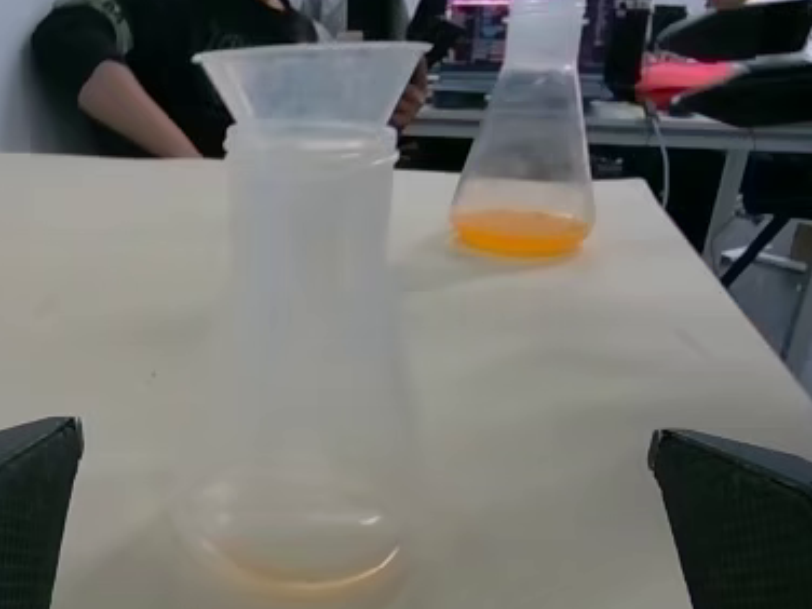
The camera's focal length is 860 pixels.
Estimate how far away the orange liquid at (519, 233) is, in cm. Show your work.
Physical size ≈ 8.0 cm
Endpoints: (456, 233), (588, 233)
Apparent size = 588 − 456 = 132 px
Depth = focal length × physical size ÷ apparent size = 860 × 8.0 ÷ 132 = 52.1 cm
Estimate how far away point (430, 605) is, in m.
0.248
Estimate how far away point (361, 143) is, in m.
0.206
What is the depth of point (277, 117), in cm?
20.9
